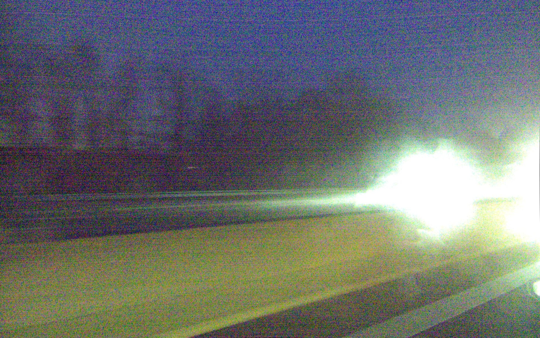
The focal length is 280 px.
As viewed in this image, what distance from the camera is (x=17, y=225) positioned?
422 inches

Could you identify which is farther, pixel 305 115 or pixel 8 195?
pixel 305 115

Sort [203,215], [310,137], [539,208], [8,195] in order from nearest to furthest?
[539,208], [203,215], [8,195], [310,137]

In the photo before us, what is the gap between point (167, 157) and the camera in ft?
117

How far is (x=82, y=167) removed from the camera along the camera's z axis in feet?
94.1

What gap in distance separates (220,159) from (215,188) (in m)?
6.32

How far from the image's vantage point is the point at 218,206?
18583mm

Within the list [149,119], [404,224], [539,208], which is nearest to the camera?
[404,224]

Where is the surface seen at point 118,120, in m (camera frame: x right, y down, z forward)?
(-19.65, -6.27, 35.43)

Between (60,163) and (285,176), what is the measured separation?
27.0 m

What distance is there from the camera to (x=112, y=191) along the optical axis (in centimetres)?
2538

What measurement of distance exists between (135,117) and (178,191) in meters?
14.0

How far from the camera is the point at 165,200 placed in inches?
1086

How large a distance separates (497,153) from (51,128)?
68728mm

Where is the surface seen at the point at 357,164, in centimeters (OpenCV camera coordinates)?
(1728, -121, 5622)

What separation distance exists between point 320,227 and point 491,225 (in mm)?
4801

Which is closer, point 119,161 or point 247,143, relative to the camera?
point 119,161

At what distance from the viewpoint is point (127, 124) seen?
35.7 m

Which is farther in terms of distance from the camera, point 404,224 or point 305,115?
point 305,115

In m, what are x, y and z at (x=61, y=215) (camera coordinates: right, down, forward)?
(-10.93, 2.20, 14.34)

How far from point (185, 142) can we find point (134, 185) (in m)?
13.4

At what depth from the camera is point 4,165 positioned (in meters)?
24.5

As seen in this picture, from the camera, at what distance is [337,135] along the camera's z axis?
207 feet
